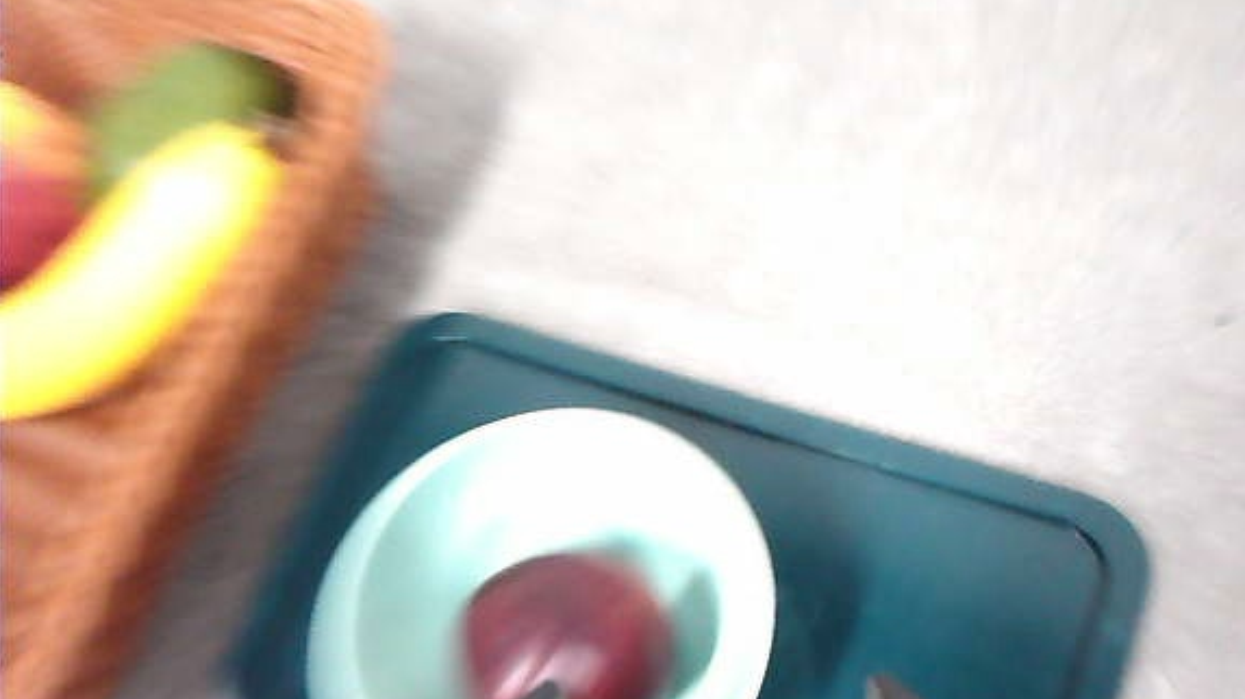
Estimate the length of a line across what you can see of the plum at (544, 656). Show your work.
Actual span ≈ 5.6 cm
Edge pixels: (463, 656), (672, 656)
Apparent span = 672 − 463 = 209 px
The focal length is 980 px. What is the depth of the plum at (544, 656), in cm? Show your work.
Depth = focal length × actual span ÷ apparent span = 980 × 5.6 ÷ 209 = 26.3 cm
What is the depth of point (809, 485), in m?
0.320
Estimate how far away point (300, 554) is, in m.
0.339
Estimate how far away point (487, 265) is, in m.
0.371
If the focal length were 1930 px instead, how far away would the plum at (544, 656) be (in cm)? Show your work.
Depth = focal length × actual span ÷ apparent span = 1930 × 5.6 ÷ 209 = 51.7 cm
